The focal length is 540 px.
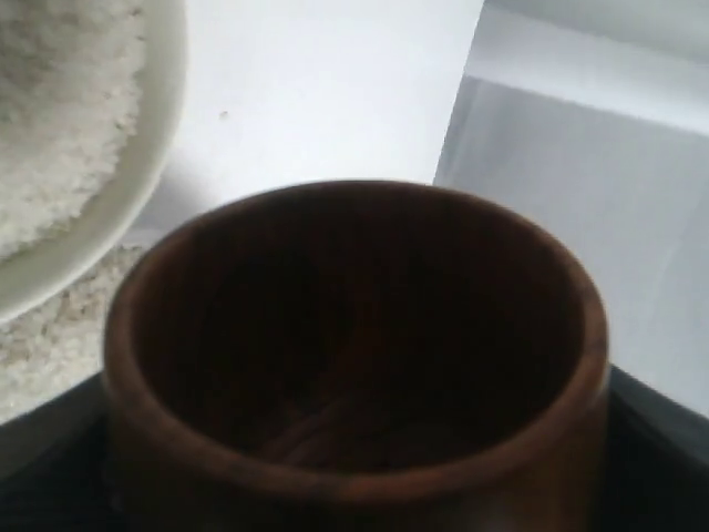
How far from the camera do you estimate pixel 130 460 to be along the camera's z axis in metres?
0.070

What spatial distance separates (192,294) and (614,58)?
0.509 m

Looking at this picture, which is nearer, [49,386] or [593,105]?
[49,386]

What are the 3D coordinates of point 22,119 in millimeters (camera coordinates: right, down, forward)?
(-84, -32, 140)

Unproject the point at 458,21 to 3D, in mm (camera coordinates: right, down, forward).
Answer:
(87, -186, 458)

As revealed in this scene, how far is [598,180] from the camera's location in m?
0.561

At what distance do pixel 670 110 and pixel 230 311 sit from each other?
1.648 ft

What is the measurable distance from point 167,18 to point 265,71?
12.2cm

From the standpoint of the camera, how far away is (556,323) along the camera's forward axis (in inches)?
3.74

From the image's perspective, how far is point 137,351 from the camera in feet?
0.267

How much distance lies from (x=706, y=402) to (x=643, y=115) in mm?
285

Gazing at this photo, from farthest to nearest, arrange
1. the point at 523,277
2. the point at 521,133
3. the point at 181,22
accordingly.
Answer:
the point at 521,133 > the point at 181,22 > the point at 523,277

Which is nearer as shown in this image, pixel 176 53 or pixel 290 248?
pixel 290 248

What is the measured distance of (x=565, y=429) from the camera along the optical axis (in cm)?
6.6

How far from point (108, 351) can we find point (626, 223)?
0.569 meters

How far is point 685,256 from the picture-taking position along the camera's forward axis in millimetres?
530

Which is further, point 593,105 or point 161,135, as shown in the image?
point 593,105

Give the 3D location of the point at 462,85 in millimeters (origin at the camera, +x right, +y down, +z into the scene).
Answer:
(123, -180, 619)

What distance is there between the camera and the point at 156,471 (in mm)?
65

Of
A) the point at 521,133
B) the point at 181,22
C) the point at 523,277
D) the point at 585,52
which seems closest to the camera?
the point at 523,277

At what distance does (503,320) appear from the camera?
0.108 meters

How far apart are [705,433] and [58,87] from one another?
0.159m

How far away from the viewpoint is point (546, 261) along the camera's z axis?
97mm
